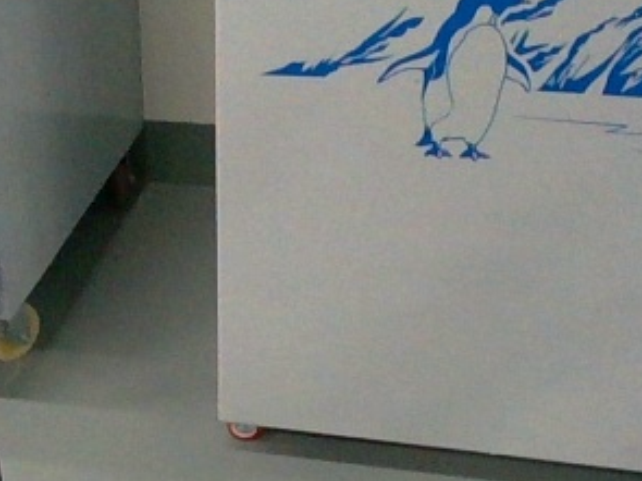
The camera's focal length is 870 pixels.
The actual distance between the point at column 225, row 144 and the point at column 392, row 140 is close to 123 mm.
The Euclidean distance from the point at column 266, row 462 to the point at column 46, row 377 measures 264 mm.
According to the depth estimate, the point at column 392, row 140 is 628 mm from the camera.
